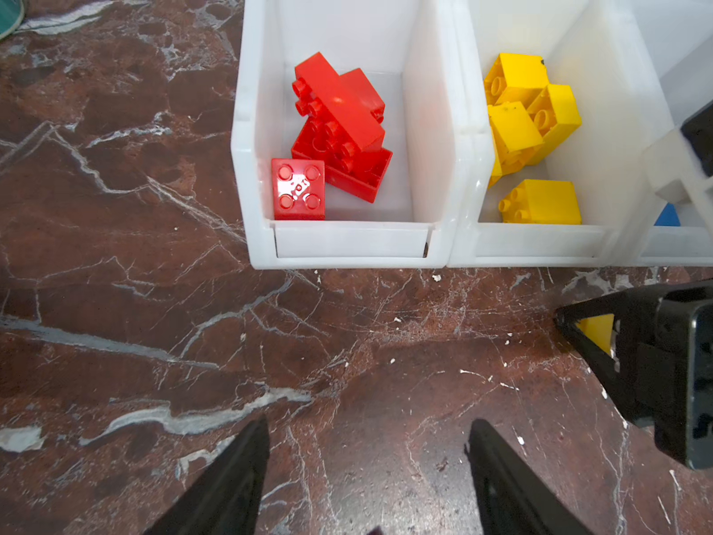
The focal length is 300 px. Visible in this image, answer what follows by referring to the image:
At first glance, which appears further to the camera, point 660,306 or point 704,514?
point 704,514

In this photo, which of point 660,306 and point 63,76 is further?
point 63,76

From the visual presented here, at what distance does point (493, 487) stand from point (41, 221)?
28.3 centimetres

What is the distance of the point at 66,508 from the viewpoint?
0.547 feet

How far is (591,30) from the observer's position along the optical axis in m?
0.206

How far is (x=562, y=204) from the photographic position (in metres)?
0.206

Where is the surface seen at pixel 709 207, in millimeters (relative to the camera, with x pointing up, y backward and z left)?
(26, -134, -165)

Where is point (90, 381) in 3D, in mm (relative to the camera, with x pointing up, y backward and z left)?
(-62, -183, 155)

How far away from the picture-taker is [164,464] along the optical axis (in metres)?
0.175

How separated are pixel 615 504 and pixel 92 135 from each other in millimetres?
429

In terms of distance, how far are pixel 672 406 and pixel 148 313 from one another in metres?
0.277

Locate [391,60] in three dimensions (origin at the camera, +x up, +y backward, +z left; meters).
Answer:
(0.161, -0.248, -0.029)

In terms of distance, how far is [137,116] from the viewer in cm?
22.9

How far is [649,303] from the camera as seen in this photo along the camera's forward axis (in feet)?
0.443

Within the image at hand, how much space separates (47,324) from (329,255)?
0.571 feet

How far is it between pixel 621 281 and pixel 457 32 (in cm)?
21.8

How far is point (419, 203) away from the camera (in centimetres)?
21.5

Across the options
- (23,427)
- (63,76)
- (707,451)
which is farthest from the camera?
(63,76)

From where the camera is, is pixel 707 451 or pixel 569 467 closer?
pixel 707 451

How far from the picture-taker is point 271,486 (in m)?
0.177

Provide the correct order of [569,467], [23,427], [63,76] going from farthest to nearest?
[63,76]
[569,467]
[23,427]

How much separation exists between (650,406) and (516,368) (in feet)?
0.253

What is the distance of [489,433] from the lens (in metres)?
0.083
